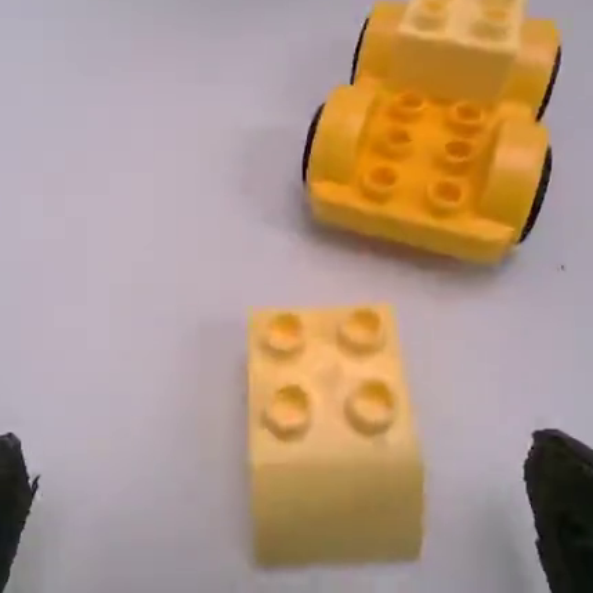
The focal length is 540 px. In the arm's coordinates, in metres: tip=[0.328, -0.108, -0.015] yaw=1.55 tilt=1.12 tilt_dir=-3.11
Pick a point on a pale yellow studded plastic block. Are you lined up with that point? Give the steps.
Pale yellow studded plastic block: at (336, 465)
Spot straight below the gripper: (279, 464)
Gap right in the picture ≈ 0.010 m
Gap up in the picture ≈ 0.000 m
Picture right, in the arm's axes = (cos(yaw), sin(yaw)) = (cos(1.55), sin(1.55)) = (0.021, 1.000)
Picture up, in the arm's axes = (-sin(yaw), cos(yaw)) = (-1.000, 0.021)
Move = gap right × picture right + gap up × picture up = 0.010 × (0.021, 1.000) + 0.000 × (-1.000, 0.021) = (0.000, 0.010) m
Target = tip + move = (0.328, -0.108) + (0.000, 0.010) = (0.328, -0.098) m
Length of the move = √(0.000² + 0.010²) = 0.010 m
Lined up (within 0.02 m)? 0.010 < 0.02, so yes
